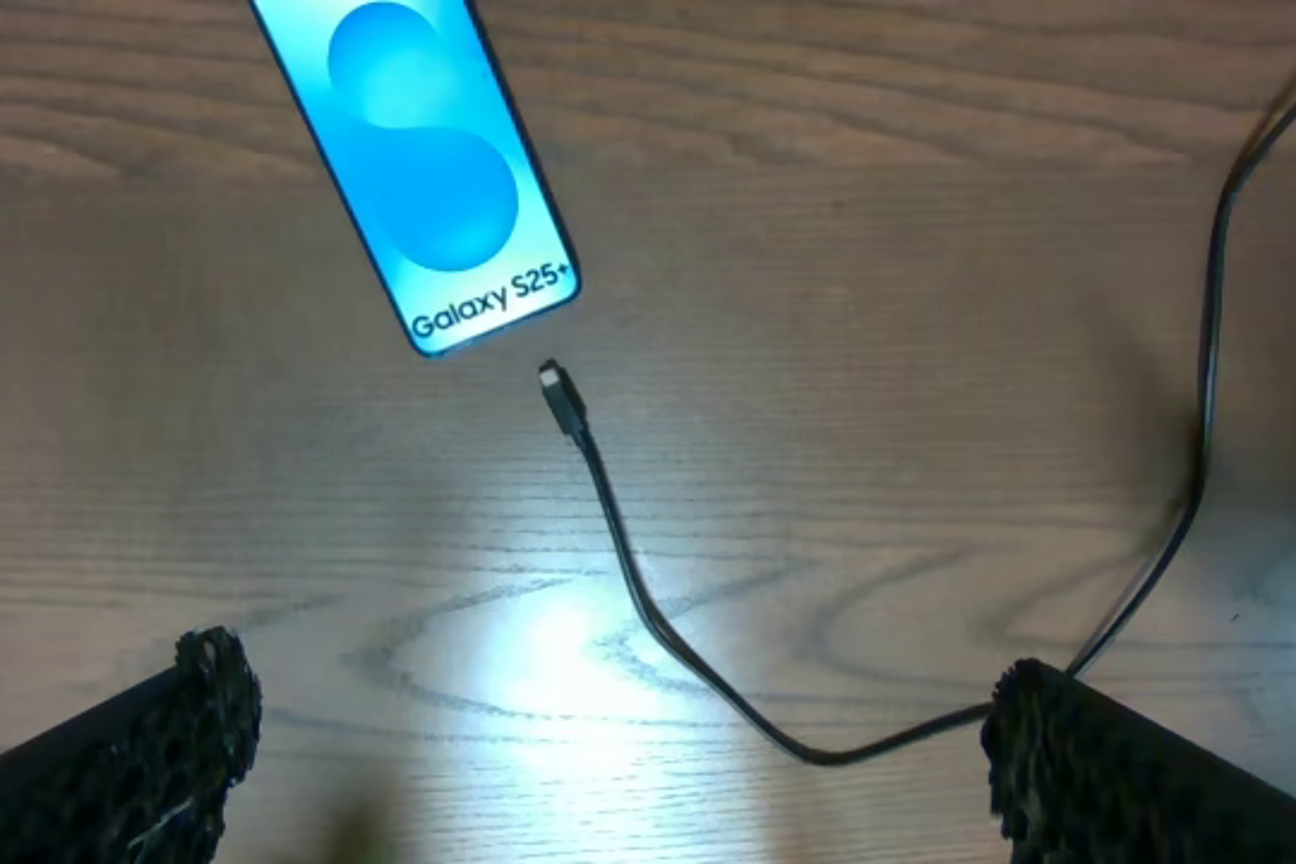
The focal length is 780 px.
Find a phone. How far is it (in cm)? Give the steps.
Location: (390, 68)
Edges: (336, 185), (512, 103)
Apparent size = √((512 − 336)² + (185 − 103)²) = 194 px
True size ≈ 7.5 cm
Depth = focal length × true size ÷ apparent size = 780 × 7.5 ÷ 194 = 30.2 cm
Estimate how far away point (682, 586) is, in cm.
36.5
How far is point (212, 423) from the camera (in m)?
0.322
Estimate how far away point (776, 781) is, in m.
0.395
